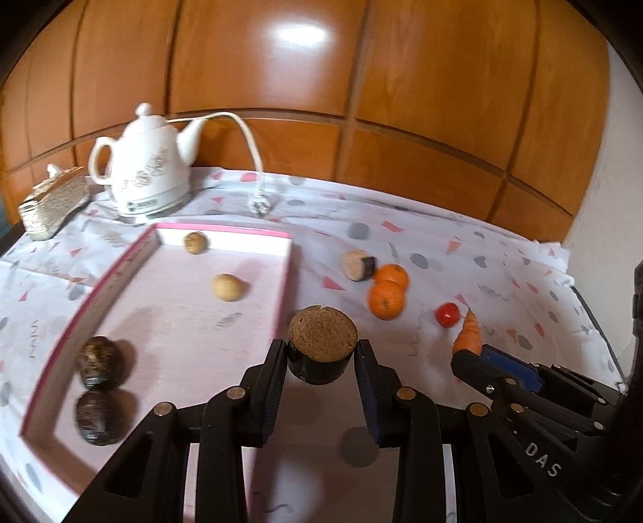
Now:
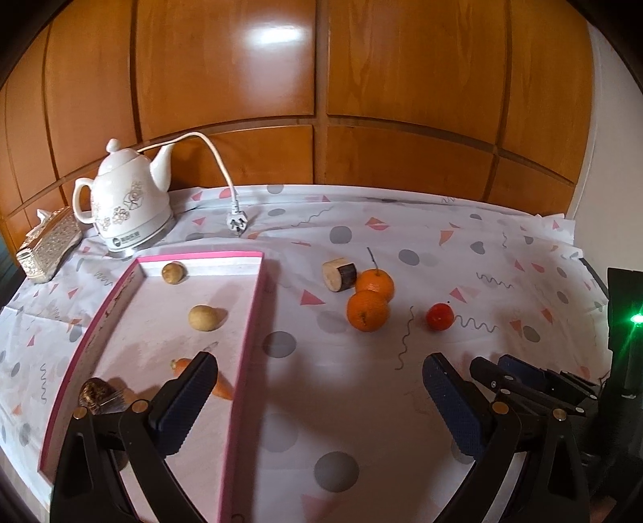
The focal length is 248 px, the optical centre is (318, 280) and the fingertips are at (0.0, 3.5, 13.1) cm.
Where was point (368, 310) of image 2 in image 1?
[391, 298]
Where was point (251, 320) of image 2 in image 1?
[279, 296]
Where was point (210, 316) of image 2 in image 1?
[236, 286]
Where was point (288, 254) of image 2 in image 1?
[309, 241]
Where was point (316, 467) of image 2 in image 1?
[340, 441]
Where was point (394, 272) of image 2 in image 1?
[406, 272]
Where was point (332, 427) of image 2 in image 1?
[354, 403]
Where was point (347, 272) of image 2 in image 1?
[368, 263]
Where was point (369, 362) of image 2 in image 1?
[387, 346]
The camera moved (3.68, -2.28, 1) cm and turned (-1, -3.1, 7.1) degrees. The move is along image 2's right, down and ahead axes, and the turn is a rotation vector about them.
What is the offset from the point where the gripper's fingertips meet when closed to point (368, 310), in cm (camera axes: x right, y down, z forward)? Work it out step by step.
Match in image 1: (391, 298)
Lens distortion: small
With the camera's turn undone = (391, 298) rotated by (1, 3.1, -7.1) degrees = (407, 284)
Disparity in x = 407 - 368 = 39 px
Pixels from centre = 407 - 318 = 89 px
Depth = (focal length * move right - pixels from centre * move ahead) / disparity = (248 * 3.68 - 89 * 1) / 39 = (912.64 - 89) / 39 = 823.64 / 39 = 21.1 cm
Right of the camera = (x - centre x) * depth / focal length = (368 - 318) * 21.1 / 248 = 4.3 cm
Down from the camera = (y - centre y) * depth / focal length = (310 - 280) * 21.1 / 248 = 2.6 cm
Offset = (right, down, depth) - fingertips = (4.3, 2.6, 21.1) - (0.0, 3.5, 13.1) = (4.3, -0.9, 8.0) cm
If I closed now, would that point be between the fingertips? no
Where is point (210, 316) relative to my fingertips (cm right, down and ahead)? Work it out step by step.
Match in image 1: (236, 286)
Lens distortion: too large to triangulate
Estimated depth: about 21.0 cm
Right of the camera: about -9.9 cm
Down from the camera: about 3.3 cm
Offset = (right, down, depth) - fingertips = (-9.9, 3.3, 21.0) - (0.0, 3.5, 13.1) = (-9.9, -0.2, 7.9) cm
If I closed now, would that point be between the fingertips? no
